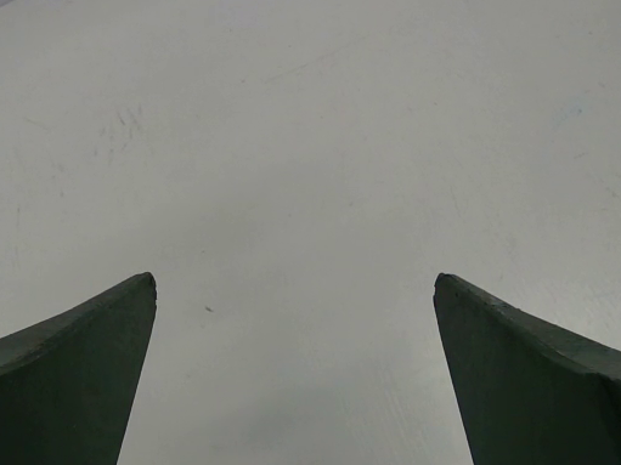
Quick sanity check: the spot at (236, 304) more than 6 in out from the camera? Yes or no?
Yes
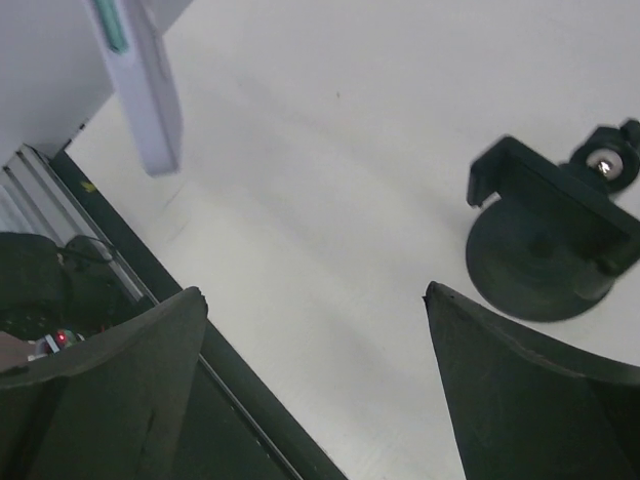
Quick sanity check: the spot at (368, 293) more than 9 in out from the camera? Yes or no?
Yes
